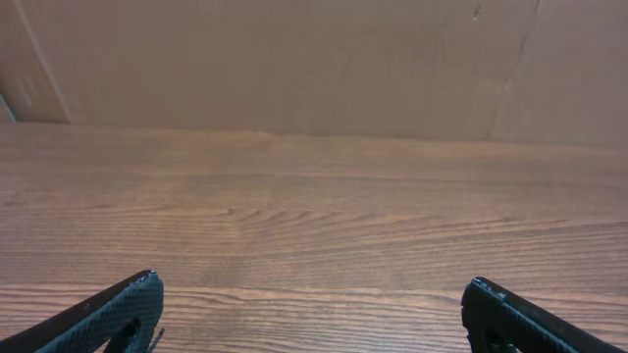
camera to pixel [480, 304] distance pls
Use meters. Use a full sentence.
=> In this image, the depth of pixel [480, 304] is roughly 0.087 m.
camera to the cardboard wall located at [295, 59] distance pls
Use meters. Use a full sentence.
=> In this image, the depth of the cardboard wall located at [295, 59] is roughly 0.538 m.
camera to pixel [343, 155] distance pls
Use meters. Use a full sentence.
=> In this image, the depth of pixel [343, 155] is roughly 0.543 m.
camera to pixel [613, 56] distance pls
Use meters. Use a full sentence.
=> In this image, the depth of pixel [613, 56] is roughly 0.555 m.
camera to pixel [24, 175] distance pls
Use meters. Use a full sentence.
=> In this image, the depth of pixel [24, 175] is roughly 0.443 m.
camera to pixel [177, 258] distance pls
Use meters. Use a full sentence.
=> In this image, the depth of pixel [177, 258] is roughly 0.323 m.
